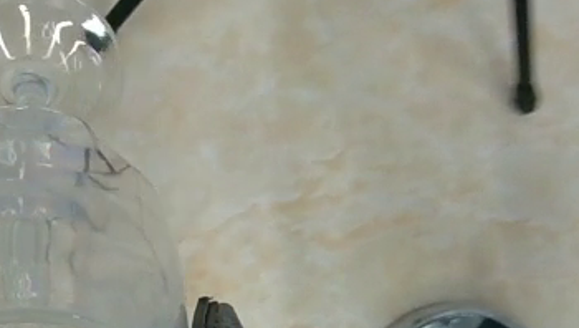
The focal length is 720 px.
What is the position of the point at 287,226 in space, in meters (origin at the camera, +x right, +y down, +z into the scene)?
(-0.004, 0.047, 0.536)

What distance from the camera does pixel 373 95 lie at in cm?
57.7

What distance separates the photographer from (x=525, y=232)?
1.876 feet

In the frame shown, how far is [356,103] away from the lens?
22.53 inches

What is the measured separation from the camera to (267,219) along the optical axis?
53.4 cm

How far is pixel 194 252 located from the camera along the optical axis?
0.516 m

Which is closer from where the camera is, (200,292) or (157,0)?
(200,292)

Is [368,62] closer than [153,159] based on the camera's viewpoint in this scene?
No

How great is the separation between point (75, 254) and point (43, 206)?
0.012m

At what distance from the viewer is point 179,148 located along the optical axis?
53.4 centimetres

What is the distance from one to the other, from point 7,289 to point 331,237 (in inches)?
16.73

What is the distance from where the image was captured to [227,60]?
0.560 metres

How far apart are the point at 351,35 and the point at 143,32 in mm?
164

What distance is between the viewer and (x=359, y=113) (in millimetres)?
571

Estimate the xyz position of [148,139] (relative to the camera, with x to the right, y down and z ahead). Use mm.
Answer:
(-107, -18, 531)

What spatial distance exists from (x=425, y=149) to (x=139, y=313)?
464 millimetres

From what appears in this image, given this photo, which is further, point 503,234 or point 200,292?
point 503,234
